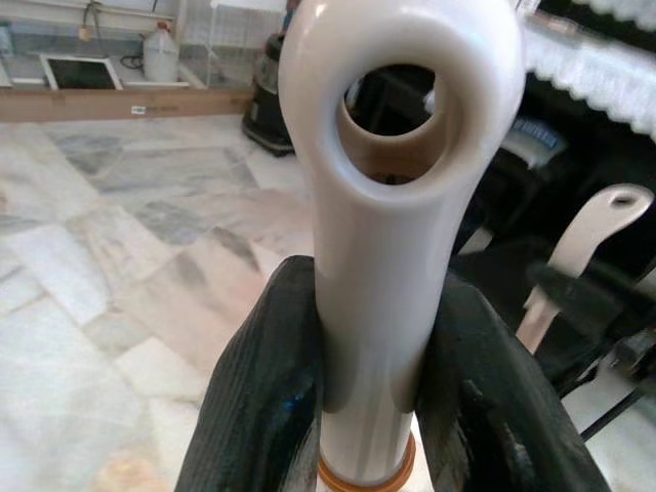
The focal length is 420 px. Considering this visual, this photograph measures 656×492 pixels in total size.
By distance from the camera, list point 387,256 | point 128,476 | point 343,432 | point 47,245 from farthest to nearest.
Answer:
1. point 47,245
2. point 128,476
3. point 343,432
4. point 387,256

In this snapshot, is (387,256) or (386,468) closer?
(387,256)

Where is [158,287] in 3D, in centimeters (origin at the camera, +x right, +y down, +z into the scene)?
(-44.2, 11.5, 105.9)

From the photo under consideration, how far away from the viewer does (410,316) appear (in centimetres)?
6.5

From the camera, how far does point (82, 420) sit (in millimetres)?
795

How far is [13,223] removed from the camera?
1084 millimetres

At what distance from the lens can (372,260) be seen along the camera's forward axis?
0.195ft

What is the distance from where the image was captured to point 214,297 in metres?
1.085

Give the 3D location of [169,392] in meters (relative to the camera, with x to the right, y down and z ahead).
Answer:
(-0.342, 0.315, 0.873)

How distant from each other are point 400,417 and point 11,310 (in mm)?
1100

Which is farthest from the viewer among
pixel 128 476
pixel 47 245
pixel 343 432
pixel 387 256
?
pixel 47 245

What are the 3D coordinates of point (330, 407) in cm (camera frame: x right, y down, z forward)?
(0.0, 3.2, 8.0)

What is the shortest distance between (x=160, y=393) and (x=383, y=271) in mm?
938

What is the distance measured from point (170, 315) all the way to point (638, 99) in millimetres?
1312

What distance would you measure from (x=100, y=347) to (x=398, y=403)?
3.250 feet

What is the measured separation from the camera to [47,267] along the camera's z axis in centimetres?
101.6

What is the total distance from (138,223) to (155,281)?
23.2cm

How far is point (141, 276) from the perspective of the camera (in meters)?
1.072

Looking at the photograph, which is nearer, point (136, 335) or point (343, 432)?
point (343, 432)

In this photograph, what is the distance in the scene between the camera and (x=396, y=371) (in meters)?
0.072

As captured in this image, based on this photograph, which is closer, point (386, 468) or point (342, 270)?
point (342, 270)

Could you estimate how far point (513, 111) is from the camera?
0.224 feet
